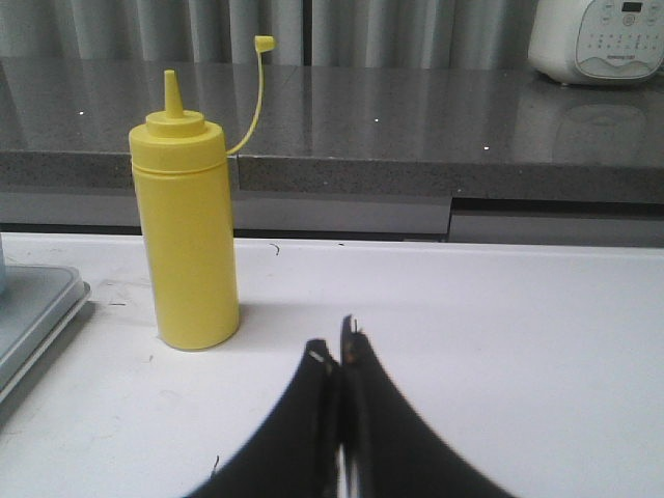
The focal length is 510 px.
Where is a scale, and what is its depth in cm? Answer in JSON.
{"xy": [43, 298], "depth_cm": 38.6}
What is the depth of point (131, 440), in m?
0.31
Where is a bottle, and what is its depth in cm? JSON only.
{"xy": [178, 147], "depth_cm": 32.4}
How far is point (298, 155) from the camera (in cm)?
52.2
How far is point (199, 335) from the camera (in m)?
0.39
